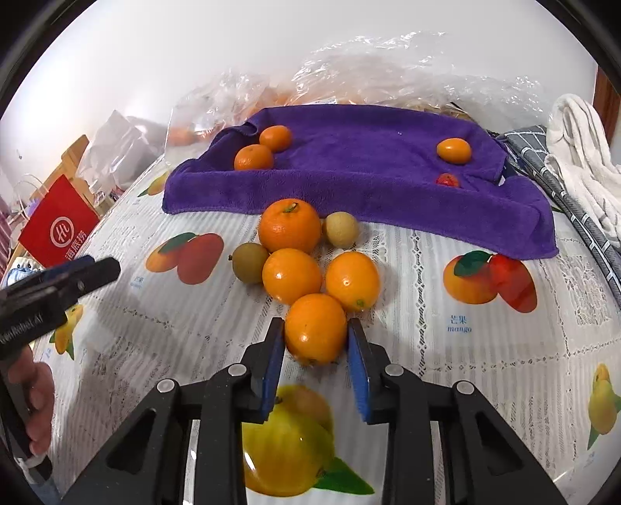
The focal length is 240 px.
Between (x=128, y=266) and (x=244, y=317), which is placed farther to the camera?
(x=128, y=266)

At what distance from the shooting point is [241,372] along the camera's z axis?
7.4 cm

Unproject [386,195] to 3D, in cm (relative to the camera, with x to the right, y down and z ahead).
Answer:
(5.0, -4.9, 16.0)

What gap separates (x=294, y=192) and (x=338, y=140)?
0.477 feet

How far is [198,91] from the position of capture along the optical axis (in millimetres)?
316

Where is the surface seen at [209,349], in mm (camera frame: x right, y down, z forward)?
(-65, 52, 130)

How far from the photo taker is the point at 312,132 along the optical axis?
0.30m

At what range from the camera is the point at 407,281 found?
0.14 meters

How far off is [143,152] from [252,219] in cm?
46.5

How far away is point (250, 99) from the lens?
0.31m

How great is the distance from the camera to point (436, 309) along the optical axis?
131 mm

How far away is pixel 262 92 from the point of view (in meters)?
0.31

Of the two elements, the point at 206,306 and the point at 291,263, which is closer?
the point at 291,263

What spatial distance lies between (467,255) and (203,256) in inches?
8.05

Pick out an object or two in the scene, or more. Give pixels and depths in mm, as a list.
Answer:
- purple towel (349, 183): 162 mm
- tangerine (289, 225): 143 mm

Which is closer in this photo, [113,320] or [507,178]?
[113,320]

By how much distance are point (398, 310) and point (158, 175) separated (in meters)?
0.38

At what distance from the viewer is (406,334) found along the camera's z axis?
0.12 m
